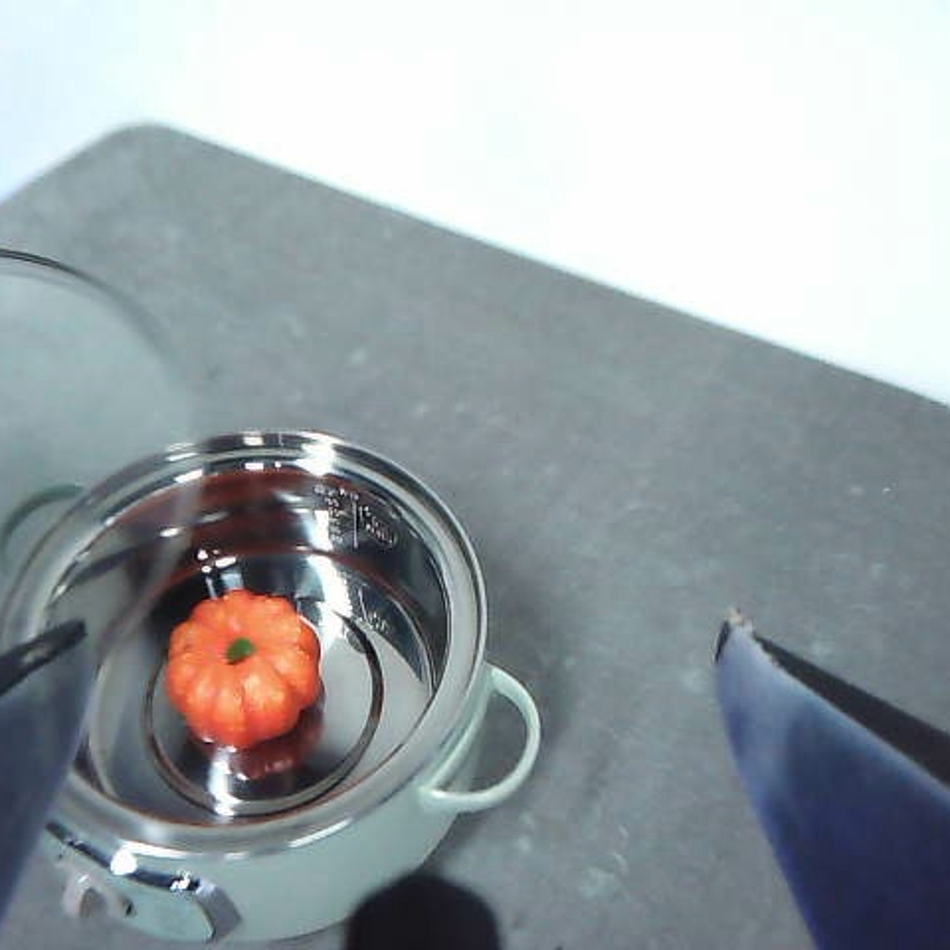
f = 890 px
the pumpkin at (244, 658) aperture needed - 3.0 inches
